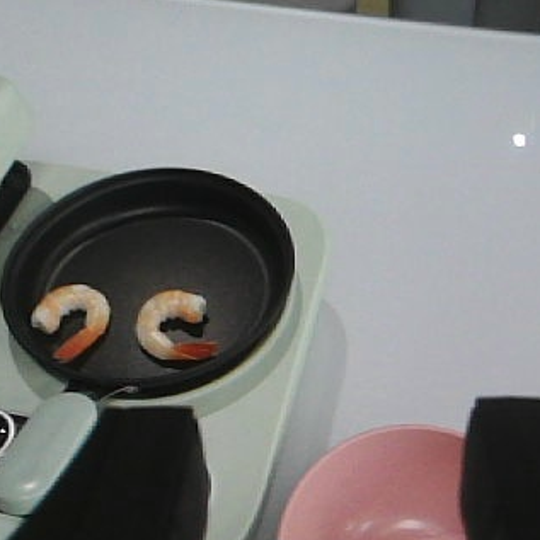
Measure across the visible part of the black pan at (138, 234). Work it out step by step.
True span ~ 16.2 cm
Edge pixels: (2, 282), (290, 282)
Span in pixels = 290 - 2 = 288 px
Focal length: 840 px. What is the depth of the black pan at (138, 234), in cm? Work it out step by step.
Distance from the camera = focal length * true span / span in pixels = 840 * 16.2 / 288 = 47.2 cm
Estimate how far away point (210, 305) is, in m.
0.48
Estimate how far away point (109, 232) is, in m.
0.53
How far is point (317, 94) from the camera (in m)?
0.72
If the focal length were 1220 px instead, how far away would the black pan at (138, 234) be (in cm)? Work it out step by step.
Distance from the camera = focal length * true span / span in pixels = 1220 * 16.2 / 288 = 68.6 cm
